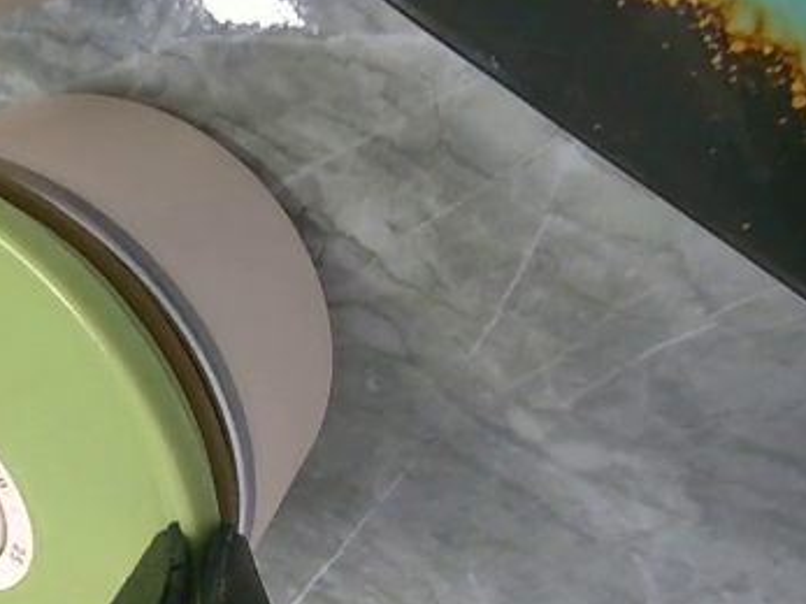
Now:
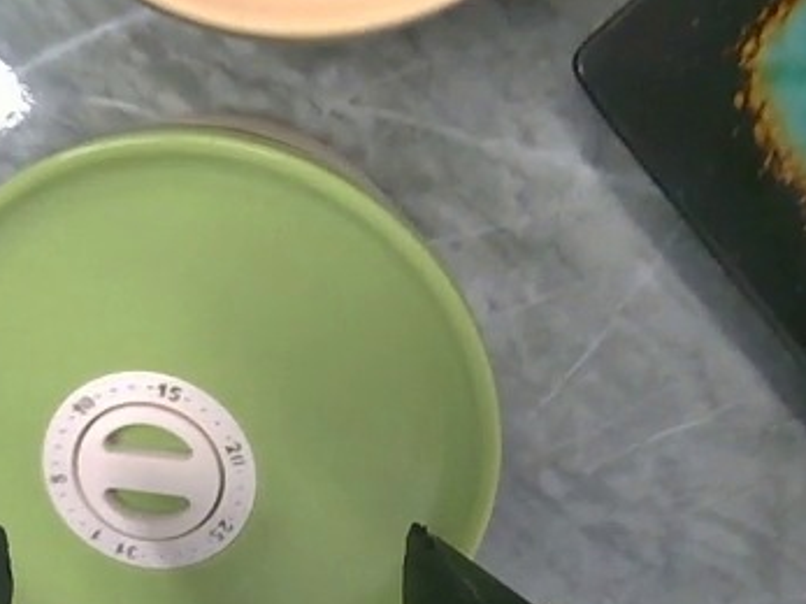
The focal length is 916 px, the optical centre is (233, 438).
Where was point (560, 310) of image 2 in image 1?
[474, 219]
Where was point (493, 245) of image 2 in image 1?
[373, 158]
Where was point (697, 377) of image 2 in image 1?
[677, 275]
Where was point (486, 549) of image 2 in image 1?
[471, 503]
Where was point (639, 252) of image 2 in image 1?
[552, 130]
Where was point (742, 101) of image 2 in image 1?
out of view
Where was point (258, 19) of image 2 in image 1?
out of view
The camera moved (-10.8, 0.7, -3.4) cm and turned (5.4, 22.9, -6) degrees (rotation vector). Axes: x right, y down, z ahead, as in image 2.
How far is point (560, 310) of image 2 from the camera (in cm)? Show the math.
Match in image 1: (474, 219)
Lens distortion: small
With the camera's turn undone = (474, 219) rotated by (-5.4, -22.9, 6) degrees = (117, 320)
Shift in x = 117 − 560 = -443 px
Pixels from centre = 117 − 233 = -116 px
Depth = (focal length × move right − pixels from centre × move ahead) ÷ shift = (916 × (-10.8) − (-116) × (-3.4)) ÷ (-443) = (-9892.8 − 394.4) ÷ (-443) = -10287.2 ÷ (-443) = 23.2 cm
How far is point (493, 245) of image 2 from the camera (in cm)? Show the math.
Match in image 1: (373, 158)
Lens distortion: small
With the camera's turn undone = (373, 158) rotated by (-5.4, -22.9, 6) degrees = (27, 244)
Shift in x = 27 − 493 = -466 px
Pixels from centre = 27 − 233 = -206 px
Depth = (focal length × move right − pixels from centre × move ahead) ÷ shift = (916 × (-10.8) − (-206) × (-3.4)) ÷ (-466) = (-9892.8 − 700.4) ÷ (-466) = -10593.2 ÷ (-466) = 22.7 cm
